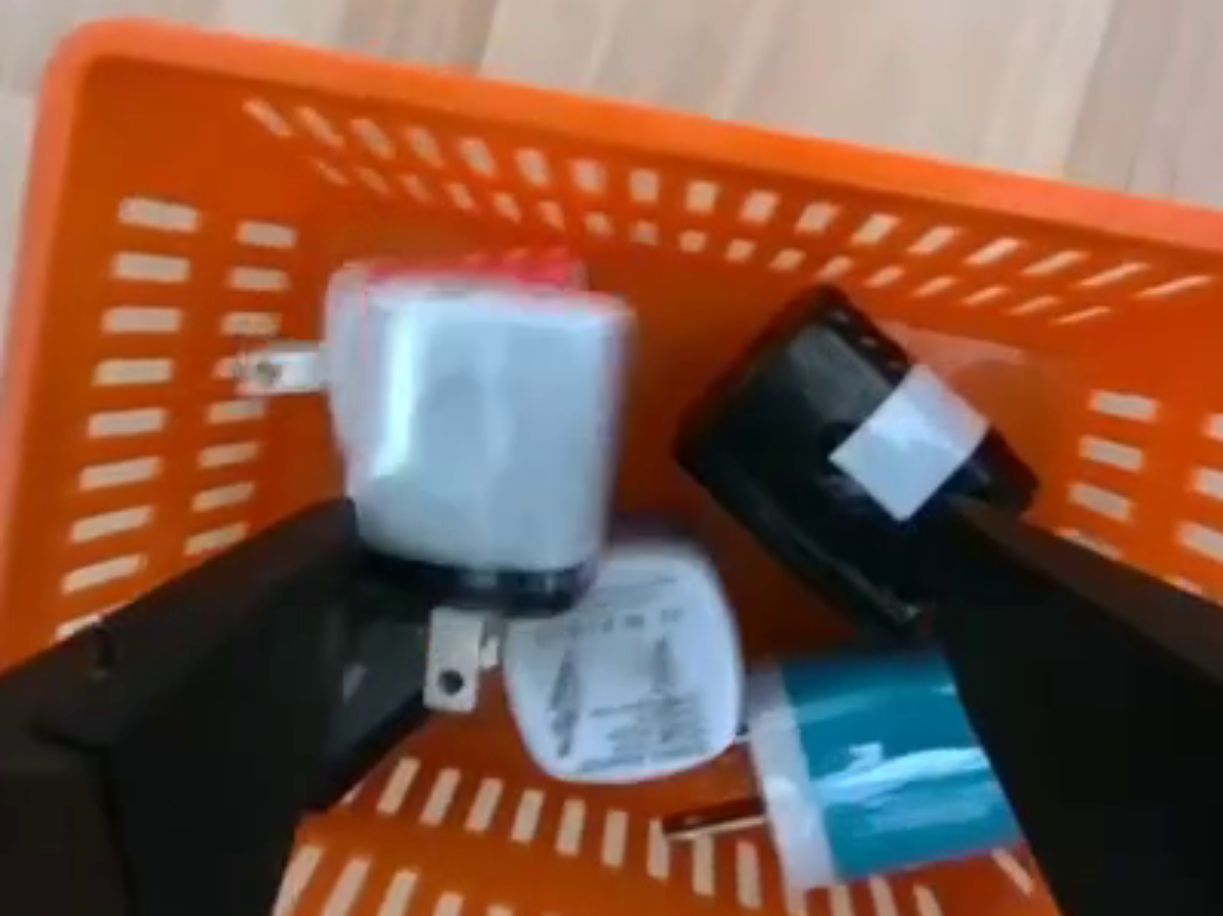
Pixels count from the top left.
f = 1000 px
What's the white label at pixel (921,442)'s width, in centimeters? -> 1.6 cm
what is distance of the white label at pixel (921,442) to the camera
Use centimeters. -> 12.2 cm
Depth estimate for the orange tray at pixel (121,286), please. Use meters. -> 0.123 m
